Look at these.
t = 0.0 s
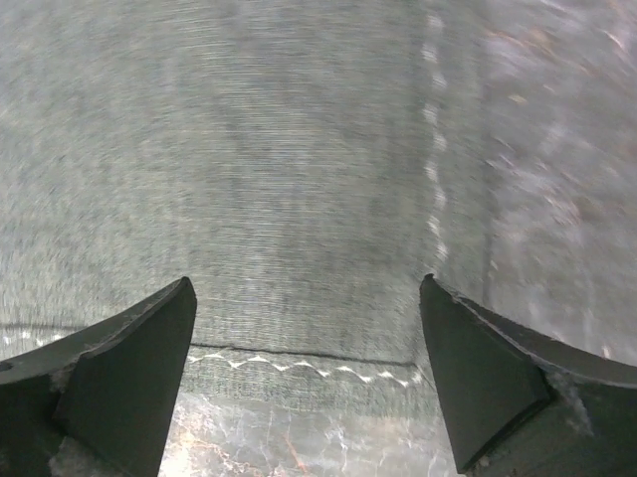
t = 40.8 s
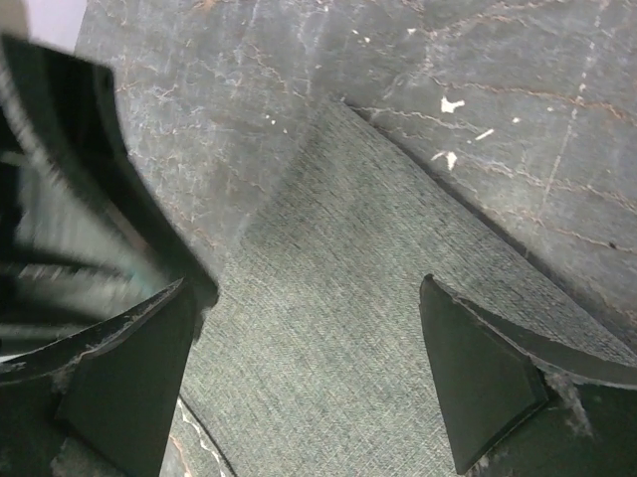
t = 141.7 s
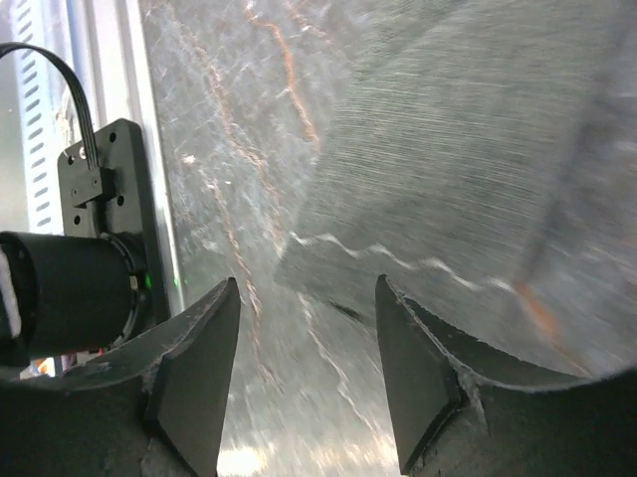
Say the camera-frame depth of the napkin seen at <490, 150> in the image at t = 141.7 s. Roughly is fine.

161 mm

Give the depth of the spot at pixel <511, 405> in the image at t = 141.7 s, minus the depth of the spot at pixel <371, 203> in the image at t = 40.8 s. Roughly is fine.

-168 mm

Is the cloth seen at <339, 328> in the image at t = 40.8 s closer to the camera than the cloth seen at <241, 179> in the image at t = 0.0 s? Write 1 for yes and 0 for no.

0

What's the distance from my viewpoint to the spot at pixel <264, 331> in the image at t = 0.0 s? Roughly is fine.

205 mm

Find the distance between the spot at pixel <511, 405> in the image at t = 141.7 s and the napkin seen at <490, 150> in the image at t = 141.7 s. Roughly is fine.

129 mm

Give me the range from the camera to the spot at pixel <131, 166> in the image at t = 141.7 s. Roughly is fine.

246 mm

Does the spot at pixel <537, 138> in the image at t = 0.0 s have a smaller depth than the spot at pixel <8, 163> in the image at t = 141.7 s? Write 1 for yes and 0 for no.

1

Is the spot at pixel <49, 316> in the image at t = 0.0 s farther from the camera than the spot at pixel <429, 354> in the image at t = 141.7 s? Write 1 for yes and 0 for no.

1

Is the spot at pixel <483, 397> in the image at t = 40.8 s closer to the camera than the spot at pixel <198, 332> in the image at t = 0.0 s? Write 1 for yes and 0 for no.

1

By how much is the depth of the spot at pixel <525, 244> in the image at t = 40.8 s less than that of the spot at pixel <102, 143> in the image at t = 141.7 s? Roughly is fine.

89 mm

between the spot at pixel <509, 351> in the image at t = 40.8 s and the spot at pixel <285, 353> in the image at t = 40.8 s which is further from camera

the spot at pixel <285, 353> in the image at t = 40.8 s

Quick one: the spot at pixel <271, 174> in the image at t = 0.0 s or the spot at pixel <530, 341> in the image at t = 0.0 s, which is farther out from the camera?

the spot at pixel <271, 174> in the image at t = 0.0 s

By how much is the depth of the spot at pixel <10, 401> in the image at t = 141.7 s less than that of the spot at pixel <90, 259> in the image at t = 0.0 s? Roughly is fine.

177 mm

